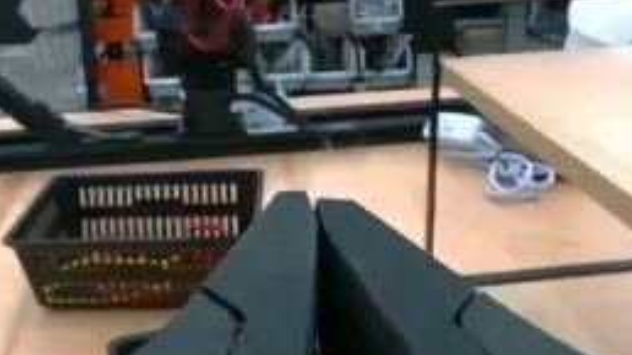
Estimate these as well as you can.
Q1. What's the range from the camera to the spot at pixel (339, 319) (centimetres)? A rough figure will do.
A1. The camera is 9 cm from the spot at pixel (339, 319).

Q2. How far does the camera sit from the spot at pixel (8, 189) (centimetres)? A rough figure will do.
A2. About 68 cm.

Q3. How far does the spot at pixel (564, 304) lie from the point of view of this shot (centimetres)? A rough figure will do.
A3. I'd say 50 cm.

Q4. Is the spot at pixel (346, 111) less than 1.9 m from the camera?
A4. Yep

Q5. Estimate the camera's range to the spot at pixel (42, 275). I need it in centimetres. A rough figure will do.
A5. About 49 cm from the camera.

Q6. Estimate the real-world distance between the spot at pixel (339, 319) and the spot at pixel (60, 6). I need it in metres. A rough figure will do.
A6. It's about 2.85 m.

